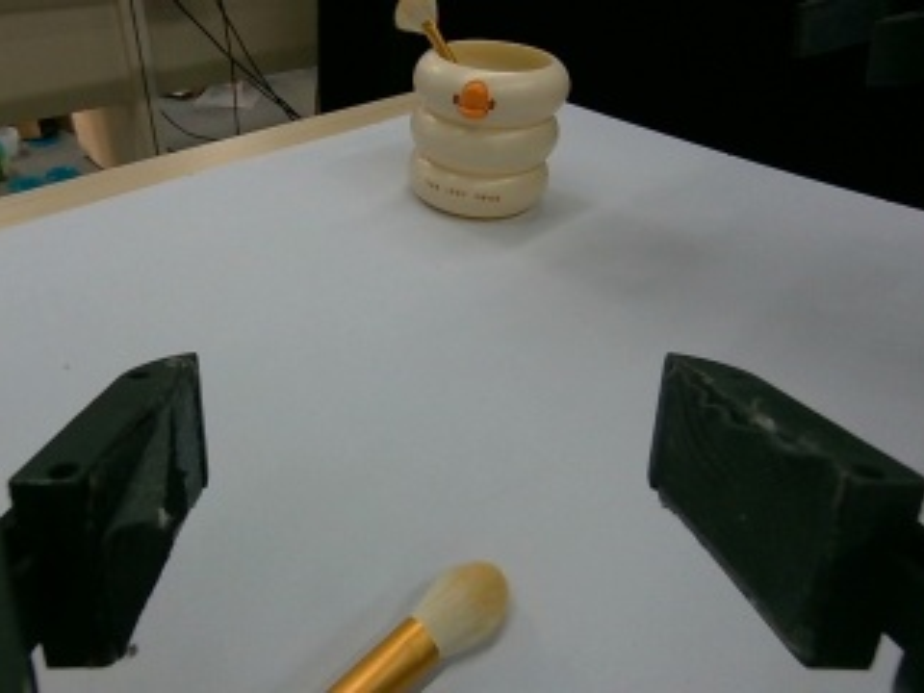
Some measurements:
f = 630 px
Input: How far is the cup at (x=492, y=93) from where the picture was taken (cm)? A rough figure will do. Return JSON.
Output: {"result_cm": 39}
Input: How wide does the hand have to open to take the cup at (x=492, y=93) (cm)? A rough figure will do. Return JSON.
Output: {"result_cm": 10}
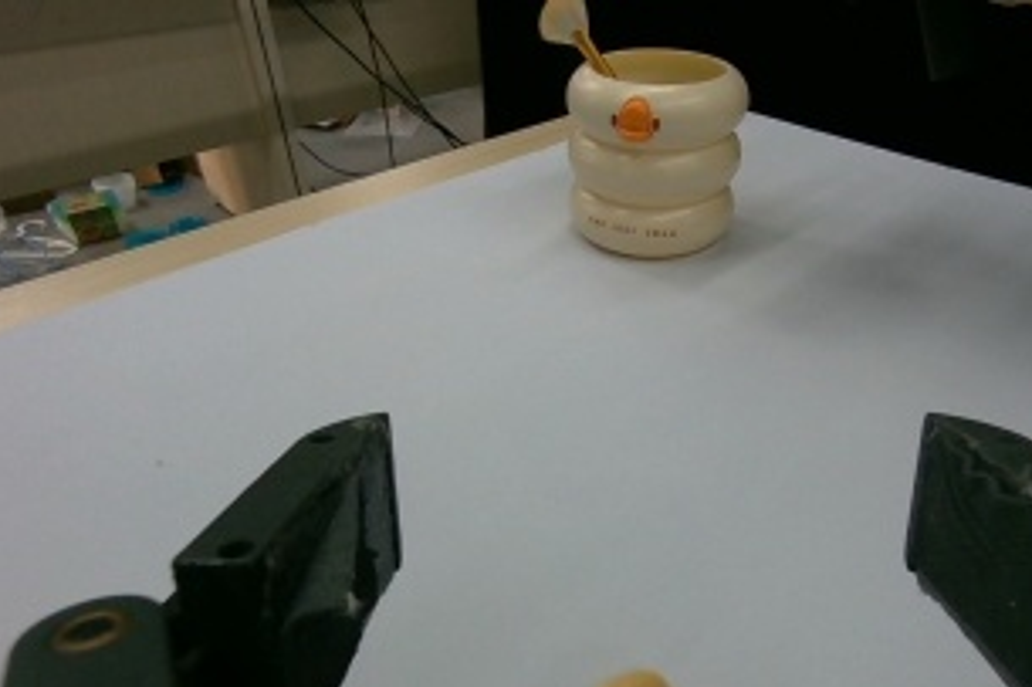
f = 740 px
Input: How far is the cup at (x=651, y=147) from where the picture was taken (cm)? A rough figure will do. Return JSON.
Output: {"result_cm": 40}
